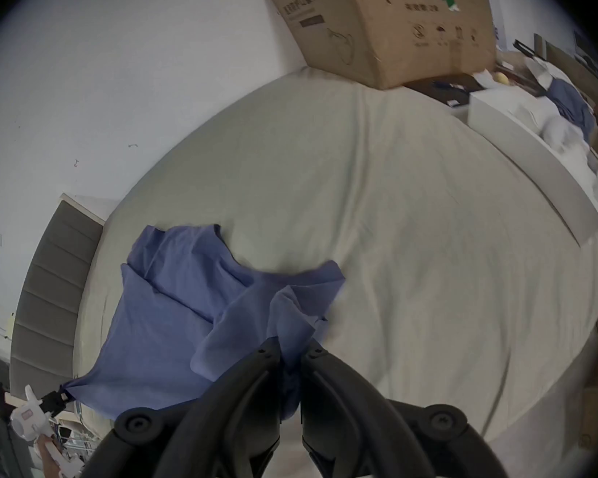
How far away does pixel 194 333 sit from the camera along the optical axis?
0.773ft

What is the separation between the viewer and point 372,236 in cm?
21.8

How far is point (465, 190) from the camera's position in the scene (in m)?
0.198

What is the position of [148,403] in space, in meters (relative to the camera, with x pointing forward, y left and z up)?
(0.193, 0.237, -0.258)

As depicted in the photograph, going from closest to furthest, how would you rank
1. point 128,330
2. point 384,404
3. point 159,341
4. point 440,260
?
point 384,404, point 440,260, point 159,341, point 128,330

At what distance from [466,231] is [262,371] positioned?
230 millimetres

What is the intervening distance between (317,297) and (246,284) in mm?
95

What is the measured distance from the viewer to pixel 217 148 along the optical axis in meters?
0.526

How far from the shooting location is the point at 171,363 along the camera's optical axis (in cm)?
22.7

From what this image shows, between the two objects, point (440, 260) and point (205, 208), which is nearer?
point (440, 260)

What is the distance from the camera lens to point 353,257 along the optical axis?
0.705 ft

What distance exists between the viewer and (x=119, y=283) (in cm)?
41.6

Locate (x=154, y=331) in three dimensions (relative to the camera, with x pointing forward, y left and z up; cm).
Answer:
(26.8, 24.5, -15.3)

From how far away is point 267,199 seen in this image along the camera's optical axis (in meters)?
0.316

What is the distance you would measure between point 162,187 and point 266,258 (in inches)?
22.12

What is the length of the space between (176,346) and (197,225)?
22.2cm

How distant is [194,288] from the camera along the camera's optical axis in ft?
0.892

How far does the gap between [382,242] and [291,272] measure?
0.107 m

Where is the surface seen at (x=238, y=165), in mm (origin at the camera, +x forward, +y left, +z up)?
(414, 128, 160)

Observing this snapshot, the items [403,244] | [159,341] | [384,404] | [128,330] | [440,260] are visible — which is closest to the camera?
[384,404]

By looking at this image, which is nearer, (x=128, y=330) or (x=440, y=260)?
(x=440, y=260)

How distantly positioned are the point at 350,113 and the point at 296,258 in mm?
321

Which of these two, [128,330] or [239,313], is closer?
[239,313]
